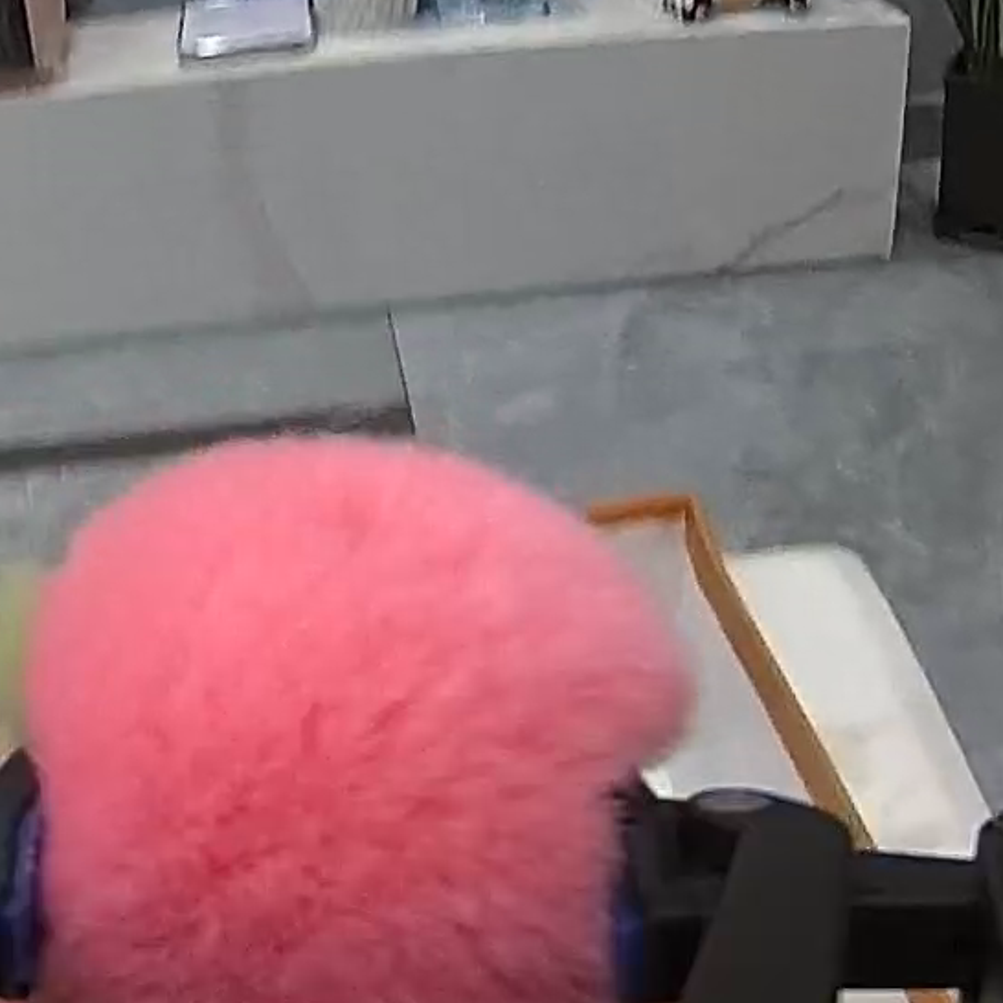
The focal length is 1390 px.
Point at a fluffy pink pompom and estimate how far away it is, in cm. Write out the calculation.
Position in the image: (344, 700)
Edges: (36, 756), (614, 824)
Span in pixels = √((614 - 36)² + (824 - 756)²) = 582 px
Physical span ≈ 4.7 cm
Distance = focal length · physical span / span in pixels = 1390 · 4.7 / 582 = 11.2 cm
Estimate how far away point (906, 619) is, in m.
1.064
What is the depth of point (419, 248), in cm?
154.2
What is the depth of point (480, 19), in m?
1.486
